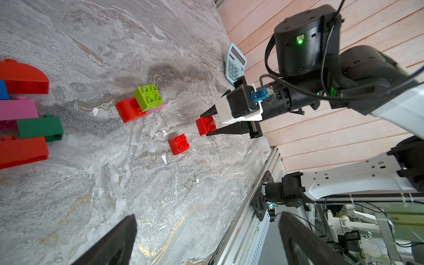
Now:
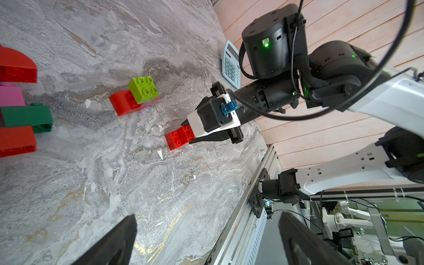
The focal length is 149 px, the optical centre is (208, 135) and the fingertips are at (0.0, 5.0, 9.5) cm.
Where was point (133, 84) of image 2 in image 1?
[138, 93]
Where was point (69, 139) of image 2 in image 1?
[78, 147]
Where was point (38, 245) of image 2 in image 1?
[50, 248]
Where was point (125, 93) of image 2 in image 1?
[130, 100]
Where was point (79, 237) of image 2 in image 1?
[88, 240]
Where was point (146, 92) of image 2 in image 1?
[151, 101]
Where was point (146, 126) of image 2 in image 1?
[151, 132]
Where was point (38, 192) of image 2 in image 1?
[50, 197]
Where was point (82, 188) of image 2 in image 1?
[90, 194]
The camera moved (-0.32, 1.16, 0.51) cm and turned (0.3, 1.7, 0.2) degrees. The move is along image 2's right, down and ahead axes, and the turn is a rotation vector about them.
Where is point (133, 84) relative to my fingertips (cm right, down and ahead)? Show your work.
Same point in image 1: (138, 93)
Lens distortion: small
Corrected for the turn = (138, 93) rotated by (-0.3, -1.7, -0.2) degrees = (132, 93)
Disparity in y = 93 - 84 = 9 px, too small to triangulate
Depth ≈ 21.8 cm
Right of the camera ≈ -10.9 cm
Down from the camera ≈ -7.0 cm
Offset = (right, down, depth) - fingertips = (-10.9, -7.0, 21.8) - (0.0, 5.0, 9.5) = (-10.9, -12.0, 12.3) cm
If I closed now, would that point be between the fingertips? no
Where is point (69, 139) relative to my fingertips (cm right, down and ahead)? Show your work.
Same point in image 1: (78, 147)
Lens distortion: small, but non-square pixels can throw off triangulation
Depth ≈ 18.9 cm
Right of the camera = (x - centre x) · depth / focal length = (69 - 208) · 18.9 / 149 = -17.6 cm
Down from the camera = (y - centre y) · depth / focal length = (139 - 135) · 18.9 / 149 = 0.5 cm
Offset = (right, down, depth) - fingertips = (-17.6, 0.5, 18.9) - (0.0, 5.0, 9.5) = (-17.6, -4.5, 9.4) cm
If I closed now, would that point be between the fingertips? no
